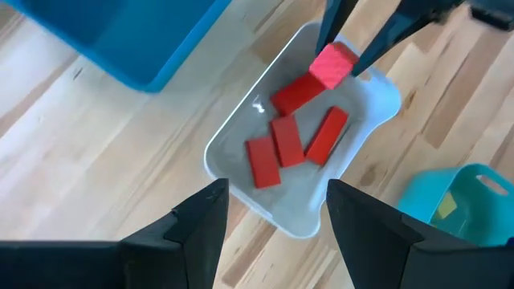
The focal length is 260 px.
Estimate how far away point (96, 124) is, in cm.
29.3
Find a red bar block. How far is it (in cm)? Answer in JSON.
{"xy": [306, 87], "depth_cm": 31.0}
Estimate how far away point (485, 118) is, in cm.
40.1
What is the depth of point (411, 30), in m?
0.221
